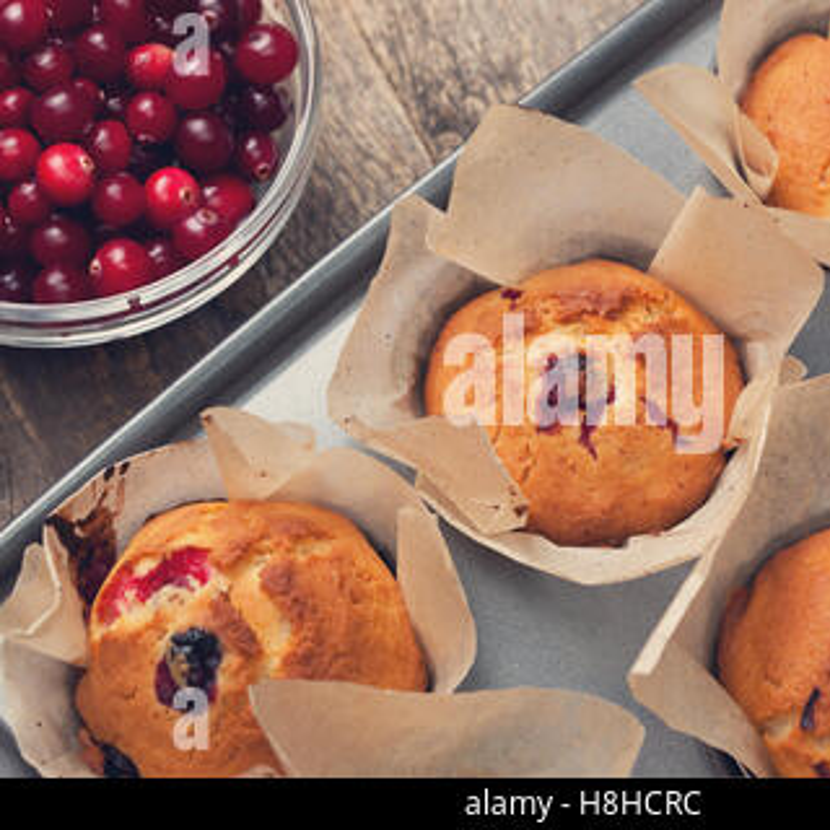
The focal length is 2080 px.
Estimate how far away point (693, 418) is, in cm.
45.1
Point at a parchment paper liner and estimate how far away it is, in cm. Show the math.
Pixel: (538, 232)
Edge pixels: (341, 424), (771, 221)
Apparent size = sqrt((771 - 341)^2 + (424 - 221)^2) = 476 px
Physical size: about 10.4 cm
Distance = focal length * physical size / apparent size = 2080 * 10.4 / 476 = 45.4 cm
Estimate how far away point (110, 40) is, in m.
0.483
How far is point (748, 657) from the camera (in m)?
0.441
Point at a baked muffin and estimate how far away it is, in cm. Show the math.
Pixel: (232, 631)
Edge pixels: (79, 706), (379, 561)
Apparent size = sqrt((379 - 79)^2 + (706 - 561)^2) = 333 px
Physical size: about 6.9 cm
Distance = focal length * physical size / apparent size = 2080 * 6.9 / 333 = 43.1 cm
